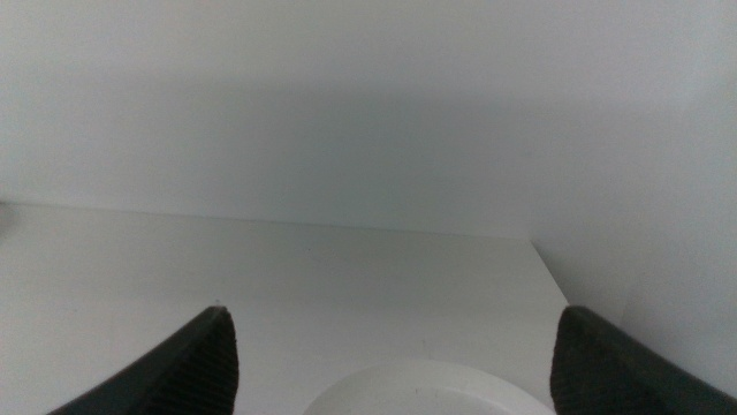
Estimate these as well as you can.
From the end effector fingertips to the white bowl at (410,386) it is 290 mm.
